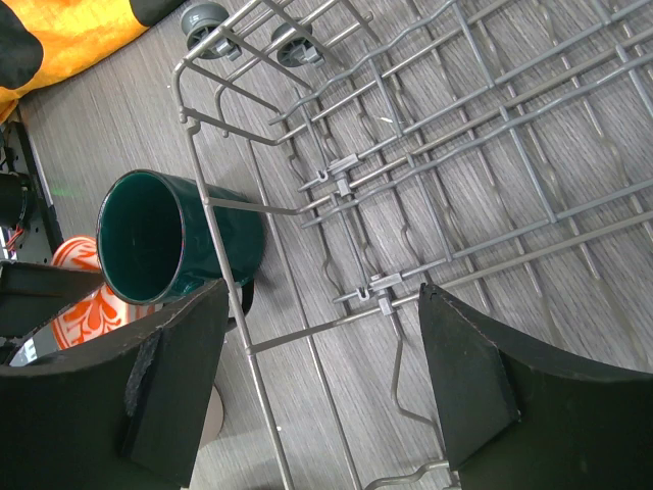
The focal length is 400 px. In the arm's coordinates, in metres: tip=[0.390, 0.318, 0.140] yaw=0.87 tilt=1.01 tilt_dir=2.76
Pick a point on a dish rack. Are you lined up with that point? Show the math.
Dish rack: pixel (432, 147)
Spot straight below the gripper: (406, 283)
Error right in the picture ≈ 0.017 m
Error up in the picture ≈ 0.085 m
Picture right, in the arm's axes = (cos(yaw), sin(yaw)) = (cos(0.87), sin(0.87)) = (0.645, 0.764)
Picture up, in the arm's axes = (-sin(yaw), cos(yaw)) = (-0.764, 0.645)
Move = error right · picture right + error up · picture up = 0.017 · (0.645, 0.764) + 0.085 · (-0.764, 0.645) = (-0.054, 0.068) m
Target = tip + move = (0.390, 0.318) + (-0.054, 0.068) = (0.336, 0.386) m
Distance to move = √((-0.054)² + 0.068²) = 0.087 m
Lined up (within 0.02 m)? 0.087 ≥ 0.02, so no
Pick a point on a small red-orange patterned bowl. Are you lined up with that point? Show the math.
Small red-orange patterned bowl: pixel (100, 313)
Spot straight below the gripper: (406, 283)
Error right in the picture ≈ -0.233 m
Error up in the picture ≈ -0.029 m
Picture right, in the arm's axes = (cos(yaw), sin(yaw)) = (cos(0.87), sin(0.87)) = (0.645, 0.764)
Picture up, in the arm's axes = (-sin(yaw), cos(yaw)) = (-0.764, 0.645)
Move = error right · picture right + error up · picture up = -0.233 · (0.645, 0.764) + (-0.029) · (-0.764, 0.645) = (-0.128, -0.197) m
Target = tip + move = (0.390, 0.318) + (-0.128, -0.197) = (0.262, 0.121) m
Distance to move = √((-0.128)² + (-0.197)²) = 0.235 m
Lined up (within 0.02 m)? 0.235 ≥ 0.02, so no
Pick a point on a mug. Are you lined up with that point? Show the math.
Mug: pixel (157, 255)
Spot straight below the gripper: (406, 283)
Error right in the picture ≈ -0.193 m
Error up in the picture ≈ 0.018 m
Picture right, in the arm's axes = (cos(yaw), sin(yaw)) = (cos(0.87), sin(0.87)) = (0.645, 0.764)
Picture up, in the arm's axes = (-sin(yaw), cos(yaw)) = (-0.764, 0.645)
Move = error right · picture right + error up · picture up = -0.193 · (0.645, 0.764) + 0.018 · (-0.764, 0.645) = (-0.138, -0.136) m
Target = tip + move = (0.390, 0.318) + (-0.138, -0.136) = (0.252, 0.182) m
Distance to move = √((-0.138)² + (-0.136)²) = 0.194 m
Lined up (within 0.02 m)? 0.194 ≥ 0.02, so no
